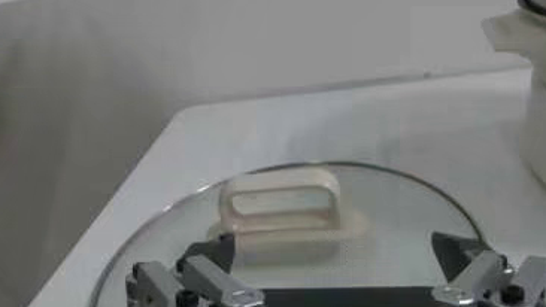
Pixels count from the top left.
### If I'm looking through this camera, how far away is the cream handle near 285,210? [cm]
About 36 centimetres.

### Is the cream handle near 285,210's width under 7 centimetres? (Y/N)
Y

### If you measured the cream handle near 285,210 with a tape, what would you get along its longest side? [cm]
Around 8 centimetres, longest side.

